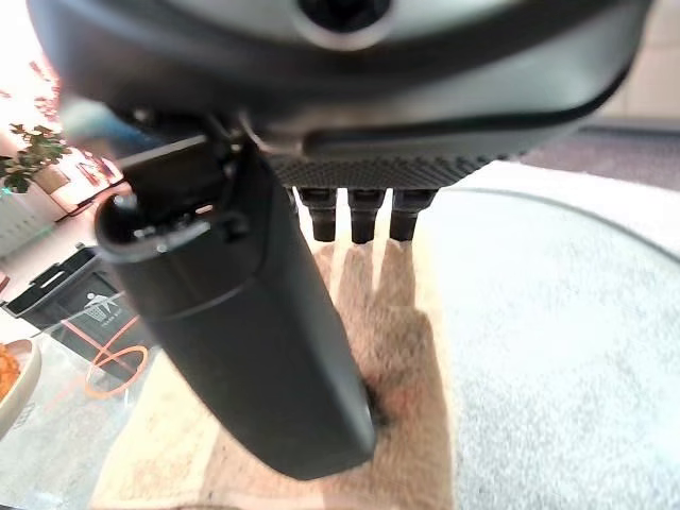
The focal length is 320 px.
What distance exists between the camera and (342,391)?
0.300ft

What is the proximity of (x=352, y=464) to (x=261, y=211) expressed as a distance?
0.295 ft

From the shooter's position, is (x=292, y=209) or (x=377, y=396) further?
(x=377, y=396)

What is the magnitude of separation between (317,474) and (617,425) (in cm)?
44.5

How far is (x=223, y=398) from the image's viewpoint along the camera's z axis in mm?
72

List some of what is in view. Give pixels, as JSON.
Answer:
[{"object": "cloth", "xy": [414, 372]}]

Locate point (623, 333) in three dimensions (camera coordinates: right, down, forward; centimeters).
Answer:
(40.4, 9.8, 45.4)

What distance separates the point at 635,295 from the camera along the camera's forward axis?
1.604 feet

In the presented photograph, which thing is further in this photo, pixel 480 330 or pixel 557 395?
pixel 480 330

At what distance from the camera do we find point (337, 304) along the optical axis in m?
0.132

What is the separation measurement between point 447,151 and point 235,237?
0.046 metres

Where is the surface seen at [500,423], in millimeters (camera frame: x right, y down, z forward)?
(210, 207, 416)

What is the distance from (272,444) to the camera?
89 millimetres

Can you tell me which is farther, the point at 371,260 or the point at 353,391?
the point at 371,260

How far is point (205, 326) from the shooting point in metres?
0.061

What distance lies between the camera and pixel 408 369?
122mm

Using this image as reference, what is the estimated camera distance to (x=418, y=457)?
0.110 meters

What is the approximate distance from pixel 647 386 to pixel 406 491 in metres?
0.470
